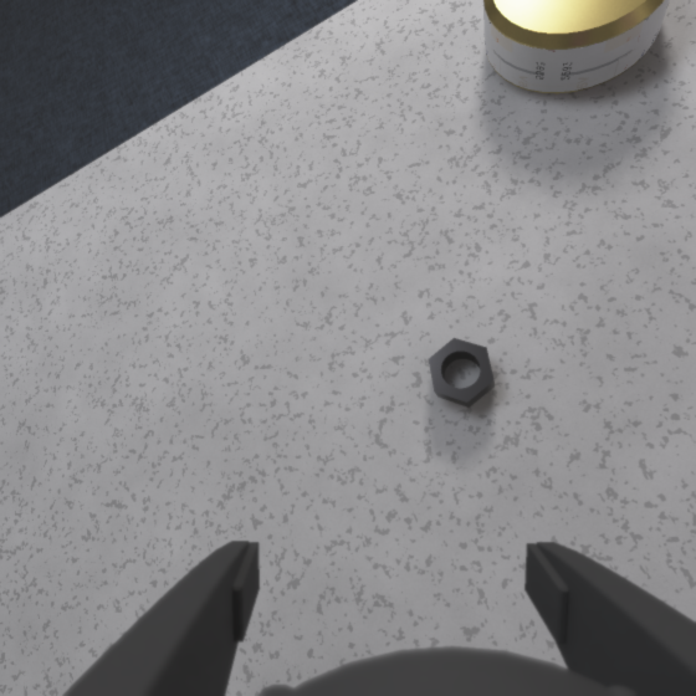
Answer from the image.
viewer distance to the can @ (568, 40): 0.21m
foreground pick, the point at (266, 223) vs the nut @ (453, 356): The nut @ (453, 356)
depth at the point at (578, 25): 0.21m
the point at (129, 537) depth from viewpoint: 0.25m
the point at (497, 434) depth (from camera): 0.21m
the nut @ (453, 356)–the can @ (568, 40) distance: 0.15m
the point at (518, 209) depth from viewpoint: 0.23m
estimated depth of the point at (443, 339): 0.23m
